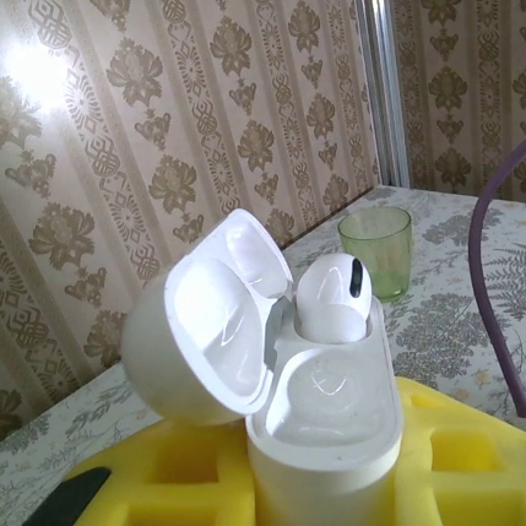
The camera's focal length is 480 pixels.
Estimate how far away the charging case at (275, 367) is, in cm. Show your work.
Physical size ≈ 3.9 cm
Endpoints: (178, 262), (389, 489)
Size in pixels = √((389 − 178)² + (489 − 262)²) = 310 px
Distance = focal length × physical size ÷ size in pixels = 480 × 3.9 ÷ 310 = 6.0 cm
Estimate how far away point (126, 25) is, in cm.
51.6
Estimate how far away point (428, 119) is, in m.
0.826
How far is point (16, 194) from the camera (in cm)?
46.6
